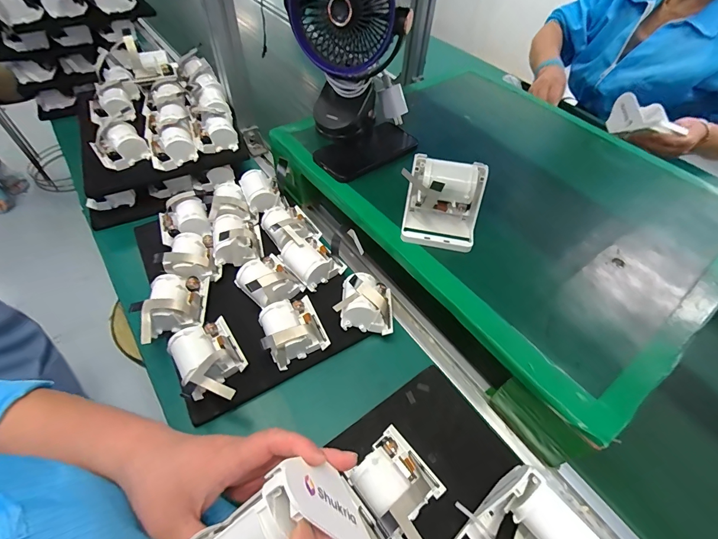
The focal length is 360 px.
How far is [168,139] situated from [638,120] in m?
0.850

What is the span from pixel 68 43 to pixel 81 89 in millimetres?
89

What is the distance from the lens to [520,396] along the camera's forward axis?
378 mm

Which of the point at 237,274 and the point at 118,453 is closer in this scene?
the point at 118,453

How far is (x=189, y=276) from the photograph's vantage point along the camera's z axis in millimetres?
493

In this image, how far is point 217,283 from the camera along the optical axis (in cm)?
51.1

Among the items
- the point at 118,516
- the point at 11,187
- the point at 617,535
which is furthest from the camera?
the point at 11,187

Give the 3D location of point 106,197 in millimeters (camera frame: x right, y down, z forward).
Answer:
(-407, -116, 580)

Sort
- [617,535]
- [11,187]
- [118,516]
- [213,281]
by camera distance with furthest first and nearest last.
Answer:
[11,187]
[213,281]
[617,535]
[118,516]

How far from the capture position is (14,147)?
1785 mm

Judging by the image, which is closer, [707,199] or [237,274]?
[237,274]

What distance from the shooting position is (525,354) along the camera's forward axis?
368 mm

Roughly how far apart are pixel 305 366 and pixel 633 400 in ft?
1.141

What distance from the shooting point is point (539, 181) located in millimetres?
717

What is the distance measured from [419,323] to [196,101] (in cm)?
58.5

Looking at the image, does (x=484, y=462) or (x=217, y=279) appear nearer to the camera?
(x=484, y=462)

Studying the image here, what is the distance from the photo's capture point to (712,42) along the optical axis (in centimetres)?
72.3

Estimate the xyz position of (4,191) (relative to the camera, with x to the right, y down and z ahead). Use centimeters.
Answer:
(-185.6, -41.0, 189.1)

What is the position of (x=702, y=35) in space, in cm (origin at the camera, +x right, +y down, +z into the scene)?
(71.7, -48.9, 73.5)

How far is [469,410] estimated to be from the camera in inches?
16.30

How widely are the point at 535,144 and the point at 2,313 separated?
1.136 meters

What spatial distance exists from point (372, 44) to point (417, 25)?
38.4cm

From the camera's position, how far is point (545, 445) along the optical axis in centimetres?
37.3
